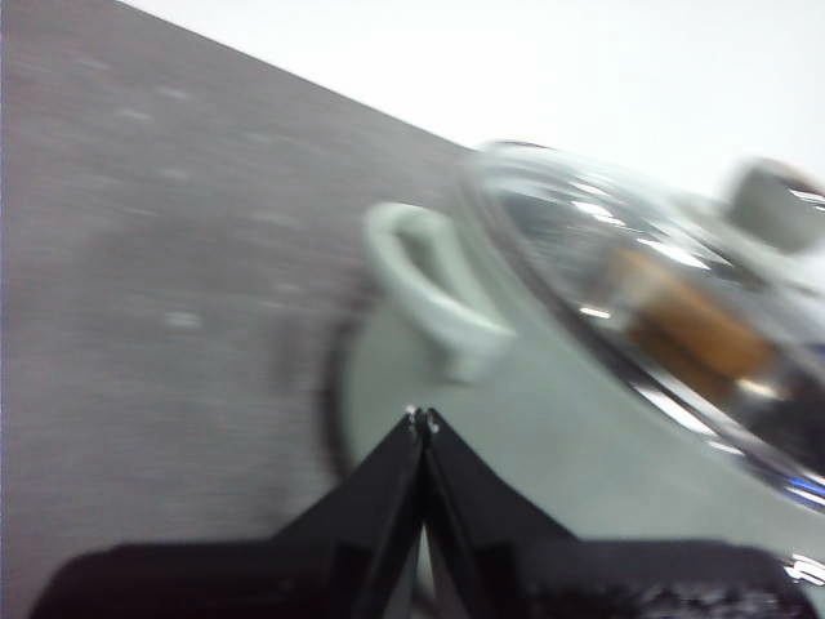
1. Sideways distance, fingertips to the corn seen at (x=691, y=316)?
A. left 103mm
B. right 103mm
B
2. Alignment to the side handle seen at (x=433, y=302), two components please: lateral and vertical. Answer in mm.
Right 4mm; up 11mm.
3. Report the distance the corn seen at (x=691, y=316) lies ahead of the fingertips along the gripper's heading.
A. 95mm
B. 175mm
A
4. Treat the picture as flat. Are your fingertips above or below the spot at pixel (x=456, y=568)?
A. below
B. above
B
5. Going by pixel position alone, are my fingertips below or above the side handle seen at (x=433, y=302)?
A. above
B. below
B
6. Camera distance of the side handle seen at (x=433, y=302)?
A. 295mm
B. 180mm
B
